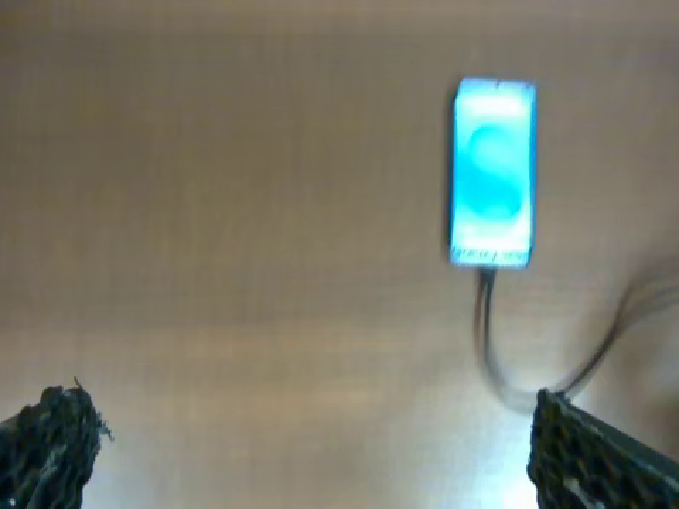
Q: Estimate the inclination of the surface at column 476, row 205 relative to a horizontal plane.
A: ~3 deg
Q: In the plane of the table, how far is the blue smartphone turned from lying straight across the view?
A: ~87 deg
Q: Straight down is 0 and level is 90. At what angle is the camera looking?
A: ~7 deg
